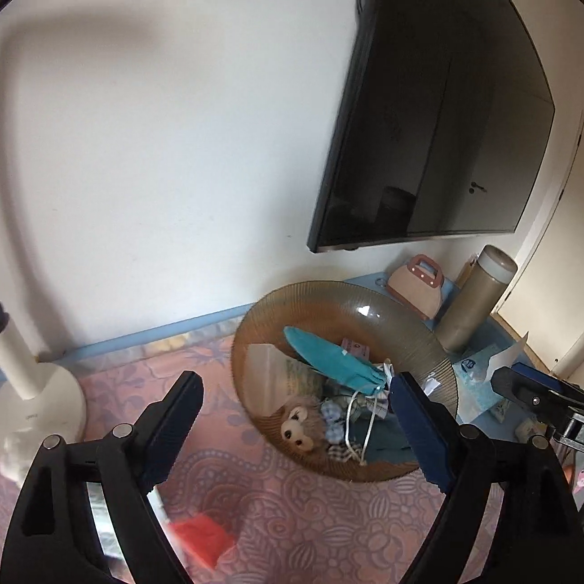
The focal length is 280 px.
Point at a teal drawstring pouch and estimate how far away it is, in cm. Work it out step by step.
Pixel: (333, 359)
Edge pixels: (326, 376), (341, 346)
Size in the image = sqrt((341 - 326)^2 + (376 - 346)^2) = 34 px
Real size: about 3.5 cm
Distance from the camera = focal length * real size / size in the image = 280 * 3.5 / 34 = 28.8 cm
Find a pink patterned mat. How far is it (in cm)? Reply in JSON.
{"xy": [297, 516], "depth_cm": 20.7}
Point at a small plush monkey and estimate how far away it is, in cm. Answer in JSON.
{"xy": [297, 425], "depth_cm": 22.7}
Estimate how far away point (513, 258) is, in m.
1.77
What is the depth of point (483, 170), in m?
0.37
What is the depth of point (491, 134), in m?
0.32
